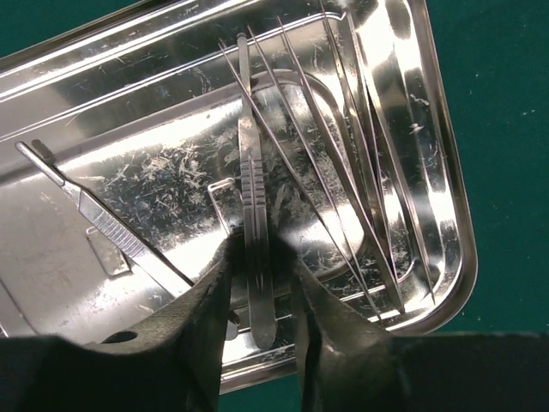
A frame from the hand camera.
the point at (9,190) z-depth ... 14.4 centimeters.
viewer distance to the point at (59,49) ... 12.8 centimeters.
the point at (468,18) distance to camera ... 12.7 centimeters.
